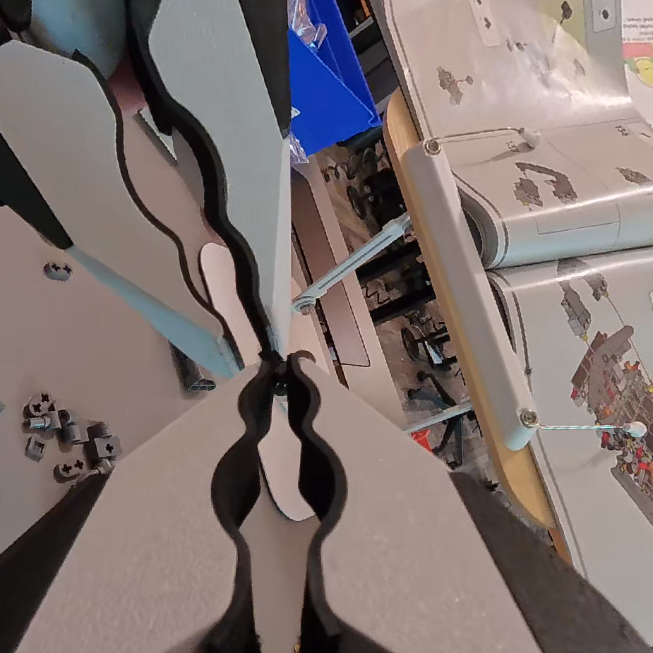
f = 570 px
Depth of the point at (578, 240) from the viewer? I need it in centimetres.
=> around 40.1 cm
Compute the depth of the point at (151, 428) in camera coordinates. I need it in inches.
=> around 12.3 in
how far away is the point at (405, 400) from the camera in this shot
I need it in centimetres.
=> around 348.5 cm
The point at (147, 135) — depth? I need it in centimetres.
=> around 45.0 cm
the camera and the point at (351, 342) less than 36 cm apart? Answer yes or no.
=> no
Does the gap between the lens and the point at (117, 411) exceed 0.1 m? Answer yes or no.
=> yes
